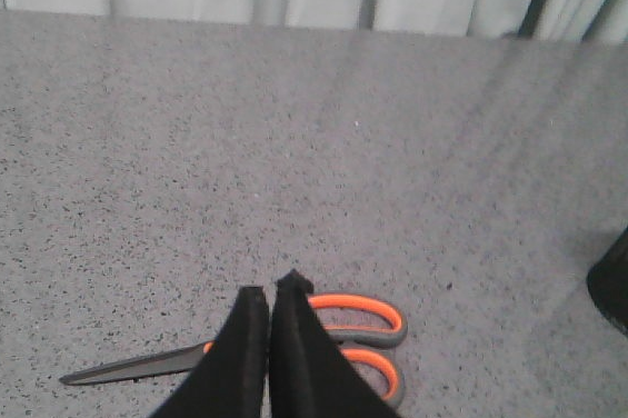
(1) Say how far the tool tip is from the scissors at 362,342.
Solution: 0.235 m.
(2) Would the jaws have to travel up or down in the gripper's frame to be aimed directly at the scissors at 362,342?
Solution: Down.
